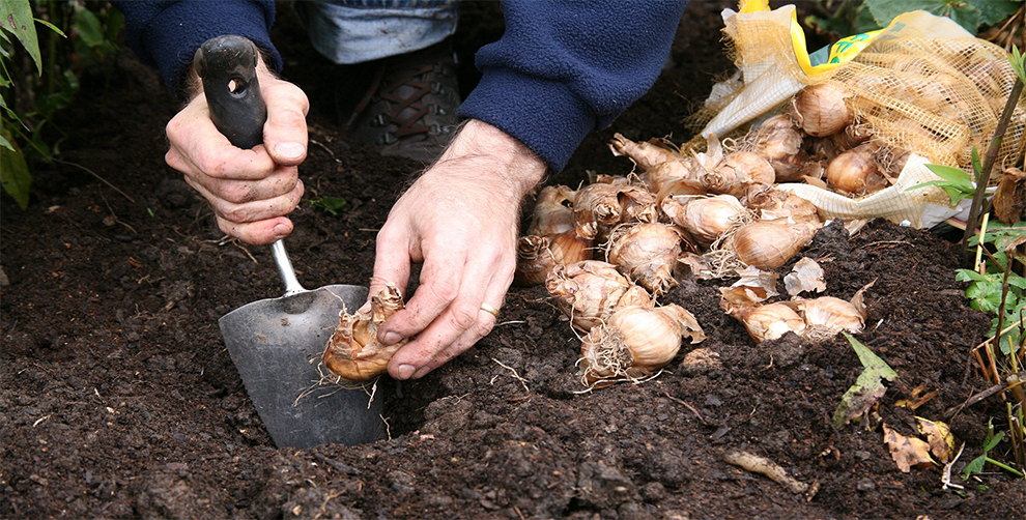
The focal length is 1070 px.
distance from the garden trowel at (x=293, y=315) to the sneaker at (x=402, y=103) - 35.2 centimetres
the sneaker width estimate - 11.4 centimetres
range to the sneaker - 99.1 centimetres
gripper opening for the garden trowel - 9.3 centimetres
the garden trowel depth from viewpoint - 69.2 centimetres
